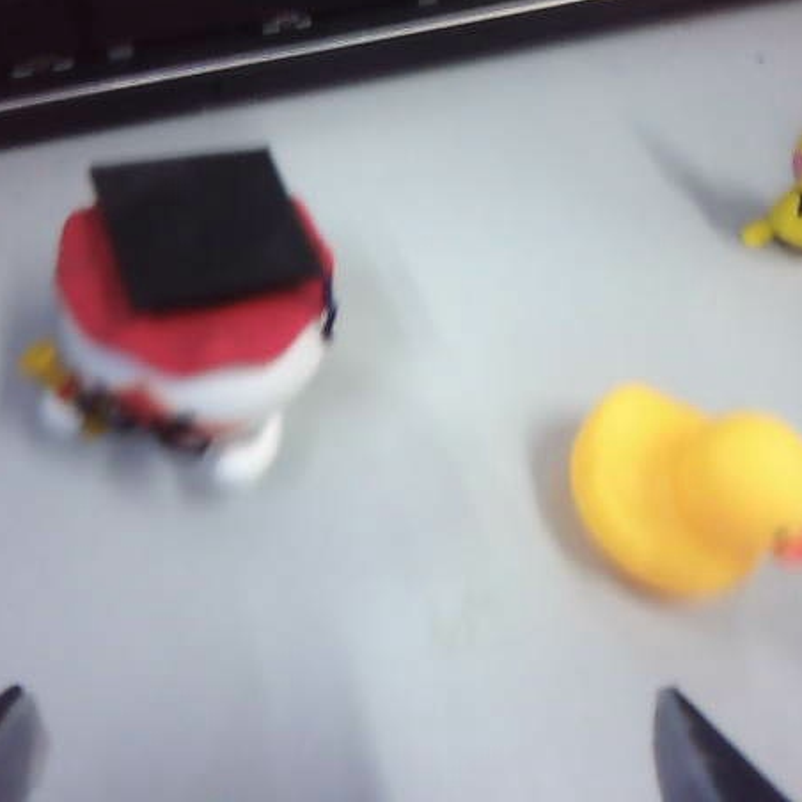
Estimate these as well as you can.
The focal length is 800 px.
[request] Is the yellow duck at pixel (x=685, y=495) leftward or rightward of the gripper? Return JSON.
[reply] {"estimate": "right"}
